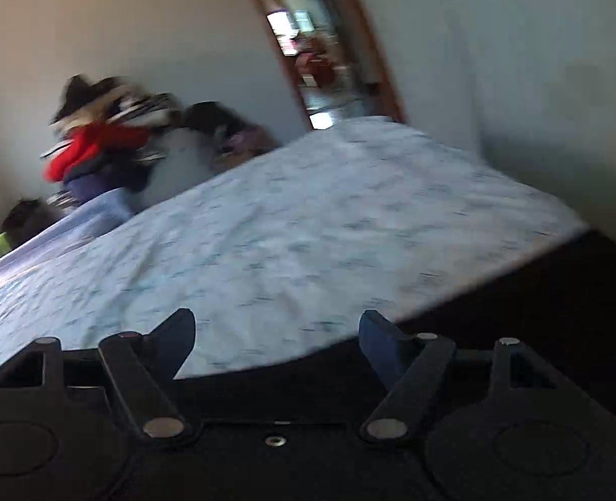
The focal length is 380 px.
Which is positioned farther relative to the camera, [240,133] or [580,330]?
[240,133]

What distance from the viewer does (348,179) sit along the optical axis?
1.617 feet

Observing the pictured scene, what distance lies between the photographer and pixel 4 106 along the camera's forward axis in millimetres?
2202

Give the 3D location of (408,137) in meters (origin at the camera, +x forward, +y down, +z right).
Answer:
(0.534, -0.167, 0.152)

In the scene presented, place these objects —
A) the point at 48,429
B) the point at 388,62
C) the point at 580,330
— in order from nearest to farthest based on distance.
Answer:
1. the point at 48,429
2. the point at 580,330
3. the point at 388,62

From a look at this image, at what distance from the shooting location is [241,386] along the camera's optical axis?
8.74 inches

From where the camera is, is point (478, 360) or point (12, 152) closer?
point (478, 360)

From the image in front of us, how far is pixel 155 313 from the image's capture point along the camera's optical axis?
39.5cm

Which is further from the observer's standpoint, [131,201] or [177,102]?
[177,102]

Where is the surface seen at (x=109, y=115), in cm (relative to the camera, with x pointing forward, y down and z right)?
(199.7, -82.7, -121.3)

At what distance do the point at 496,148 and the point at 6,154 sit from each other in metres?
3.430

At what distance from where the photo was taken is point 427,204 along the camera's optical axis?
14.06 inches

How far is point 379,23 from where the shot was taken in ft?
4.228

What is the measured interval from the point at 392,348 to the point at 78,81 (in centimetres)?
258.7

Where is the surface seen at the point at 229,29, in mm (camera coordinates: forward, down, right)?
(2246, -1516, -515)

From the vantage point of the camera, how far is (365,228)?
1.215 feet

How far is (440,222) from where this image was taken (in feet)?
1.055

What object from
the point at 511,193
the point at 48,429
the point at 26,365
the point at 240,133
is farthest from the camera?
the point at 240,133

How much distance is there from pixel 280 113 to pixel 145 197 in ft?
3.714

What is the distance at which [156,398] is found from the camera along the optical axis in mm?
63

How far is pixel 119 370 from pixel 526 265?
0.828 ft

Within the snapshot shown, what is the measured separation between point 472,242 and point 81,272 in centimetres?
68.4

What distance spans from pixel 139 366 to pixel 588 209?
738 millimetres
